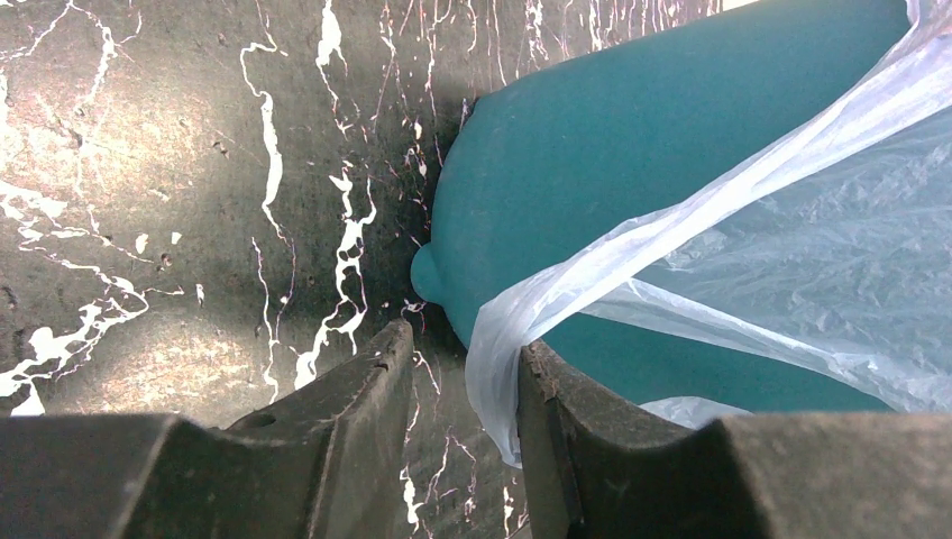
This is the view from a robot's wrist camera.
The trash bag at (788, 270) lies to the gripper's right.
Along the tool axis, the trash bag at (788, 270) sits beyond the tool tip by 2.2 cm.
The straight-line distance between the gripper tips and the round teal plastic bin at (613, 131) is 10.2 cm.
